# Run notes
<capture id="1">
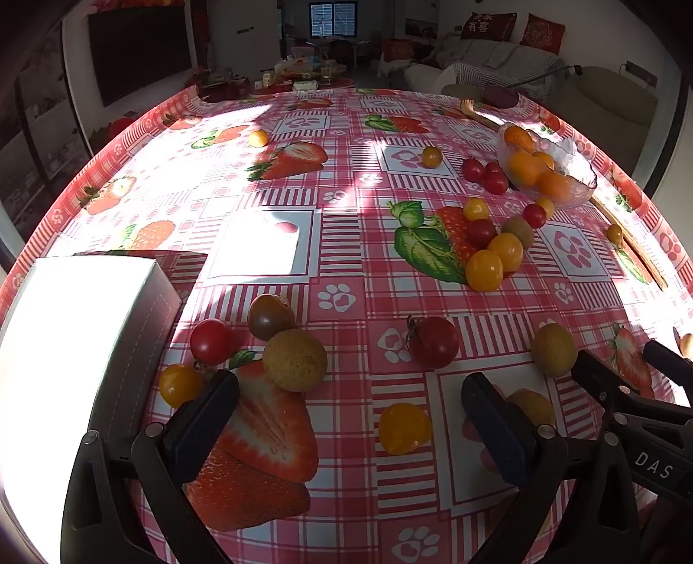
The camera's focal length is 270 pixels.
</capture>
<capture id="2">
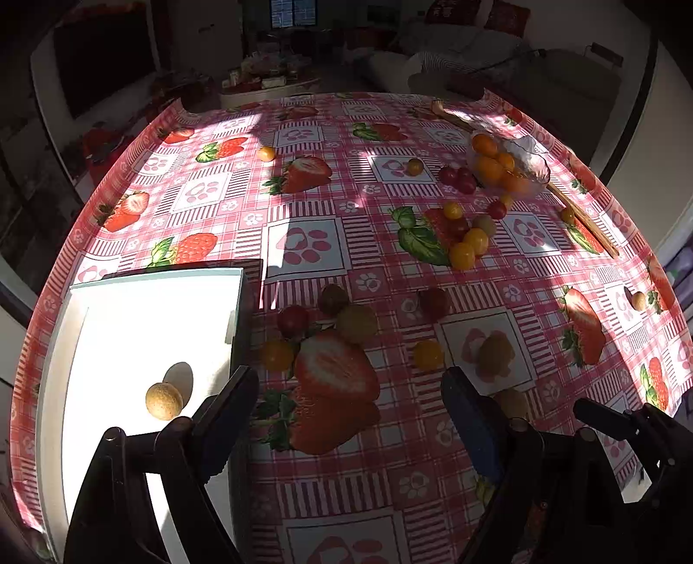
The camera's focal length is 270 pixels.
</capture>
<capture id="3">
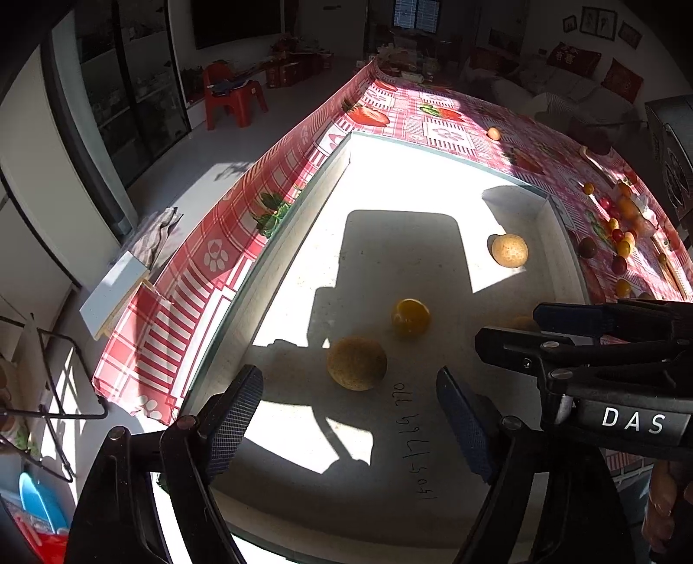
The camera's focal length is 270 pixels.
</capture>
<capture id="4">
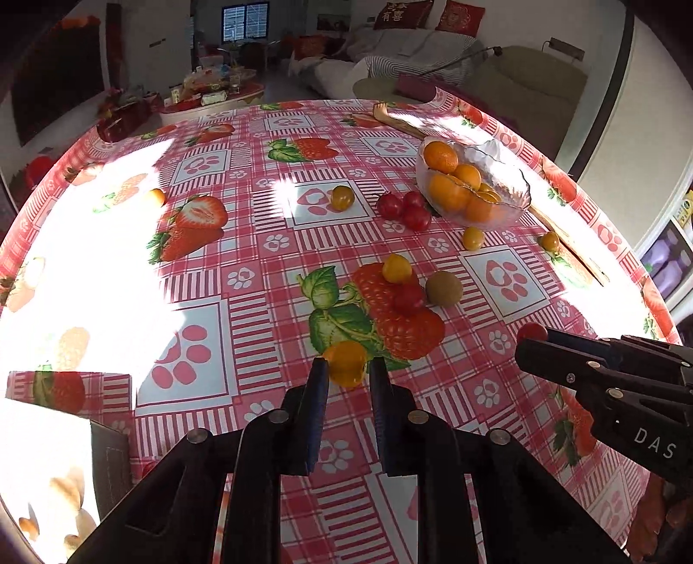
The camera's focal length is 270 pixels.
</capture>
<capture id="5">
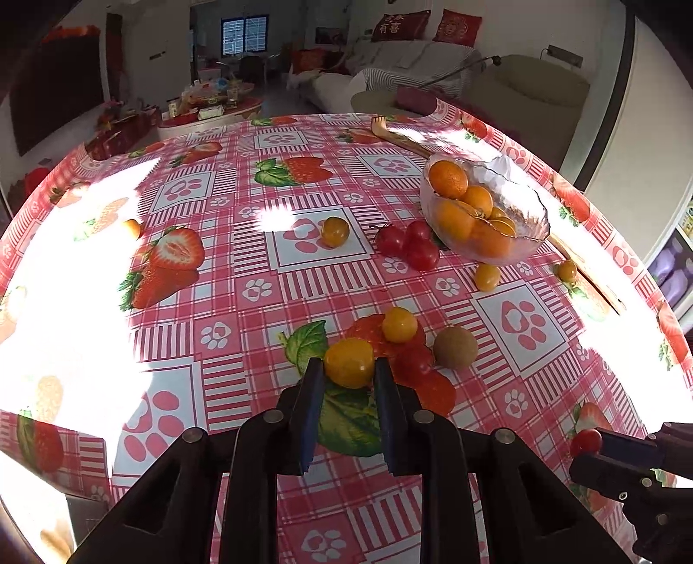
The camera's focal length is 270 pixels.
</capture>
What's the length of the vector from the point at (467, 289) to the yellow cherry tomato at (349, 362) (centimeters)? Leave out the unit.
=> 11.4
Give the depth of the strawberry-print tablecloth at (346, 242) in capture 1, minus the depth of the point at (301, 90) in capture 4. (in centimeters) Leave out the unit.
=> -203.8
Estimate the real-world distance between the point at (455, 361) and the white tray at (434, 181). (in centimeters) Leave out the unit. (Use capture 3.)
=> 17.5
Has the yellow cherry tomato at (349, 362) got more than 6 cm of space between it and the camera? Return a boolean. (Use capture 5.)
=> True
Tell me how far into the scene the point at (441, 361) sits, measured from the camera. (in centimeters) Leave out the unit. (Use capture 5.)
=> 13.5
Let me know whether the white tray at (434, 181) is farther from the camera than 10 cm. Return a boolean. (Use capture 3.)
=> True
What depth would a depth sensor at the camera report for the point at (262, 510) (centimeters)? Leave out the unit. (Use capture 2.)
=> 11.7
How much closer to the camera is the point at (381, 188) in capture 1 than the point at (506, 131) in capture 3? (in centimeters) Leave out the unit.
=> 17.6
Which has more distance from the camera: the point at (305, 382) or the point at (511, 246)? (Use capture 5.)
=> point at (511, 246)
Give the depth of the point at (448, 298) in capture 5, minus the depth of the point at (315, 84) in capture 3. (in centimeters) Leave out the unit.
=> -211.0
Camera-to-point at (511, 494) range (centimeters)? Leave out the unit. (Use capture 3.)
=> 4.2
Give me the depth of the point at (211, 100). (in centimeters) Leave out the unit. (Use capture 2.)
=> 229.5
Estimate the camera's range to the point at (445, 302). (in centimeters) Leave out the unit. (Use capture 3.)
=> 15.9
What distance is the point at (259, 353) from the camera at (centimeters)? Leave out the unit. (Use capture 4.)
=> 14.3
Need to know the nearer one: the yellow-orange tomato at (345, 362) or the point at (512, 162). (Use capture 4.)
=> yellow-orange tomato at (345, 362)
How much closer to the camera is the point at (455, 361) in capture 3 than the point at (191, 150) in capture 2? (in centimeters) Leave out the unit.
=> 21.4
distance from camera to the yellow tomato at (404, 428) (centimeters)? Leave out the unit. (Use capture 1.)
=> 8.8
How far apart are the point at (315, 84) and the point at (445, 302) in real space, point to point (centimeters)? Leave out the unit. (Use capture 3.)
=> 321.5
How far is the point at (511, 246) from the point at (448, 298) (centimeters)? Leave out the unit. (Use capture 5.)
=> 6.0
